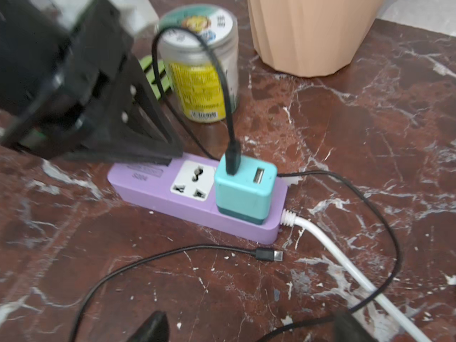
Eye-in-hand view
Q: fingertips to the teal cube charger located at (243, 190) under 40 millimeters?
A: No
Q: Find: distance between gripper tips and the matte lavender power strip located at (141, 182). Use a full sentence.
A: The straight-line distance between the gripper tips and the matte lavender power strip located at (141, 182) is 160 millimeters.
